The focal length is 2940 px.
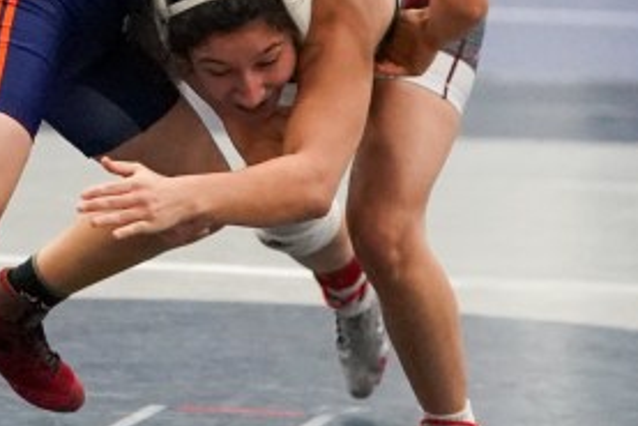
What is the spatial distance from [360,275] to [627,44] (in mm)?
4840

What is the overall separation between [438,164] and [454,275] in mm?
1639

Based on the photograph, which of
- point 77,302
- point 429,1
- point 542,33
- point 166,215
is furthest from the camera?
point 542,33

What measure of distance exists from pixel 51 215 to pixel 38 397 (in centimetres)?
200

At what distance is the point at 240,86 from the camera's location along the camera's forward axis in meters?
3.79

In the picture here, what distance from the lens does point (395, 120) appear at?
161 inches

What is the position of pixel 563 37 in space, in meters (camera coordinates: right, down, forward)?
(0.78, -0.56, 9.47)

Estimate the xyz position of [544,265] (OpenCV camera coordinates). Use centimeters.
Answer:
(45, 10, 585)

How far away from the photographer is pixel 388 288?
405cm

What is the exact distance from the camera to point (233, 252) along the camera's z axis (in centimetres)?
604

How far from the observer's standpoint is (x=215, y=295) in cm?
553

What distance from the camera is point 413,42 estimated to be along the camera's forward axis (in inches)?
155

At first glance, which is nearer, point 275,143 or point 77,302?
point 275,143

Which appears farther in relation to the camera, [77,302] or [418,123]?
[77,302]

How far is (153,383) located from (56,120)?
78 centimetres

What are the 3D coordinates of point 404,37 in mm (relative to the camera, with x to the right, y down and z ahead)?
(114, -235, 3949)

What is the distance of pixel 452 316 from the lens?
4.10 m

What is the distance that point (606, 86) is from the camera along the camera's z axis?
8437 mm

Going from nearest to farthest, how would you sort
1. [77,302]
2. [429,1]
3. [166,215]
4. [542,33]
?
[166,215]
[429,1]
[77,302]
[542,33]

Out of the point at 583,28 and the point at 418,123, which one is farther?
the point at 583,28

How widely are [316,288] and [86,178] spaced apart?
48.4 inches

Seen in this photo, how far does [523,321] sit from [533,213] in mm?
1114

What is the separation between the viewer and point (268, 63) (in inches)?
148
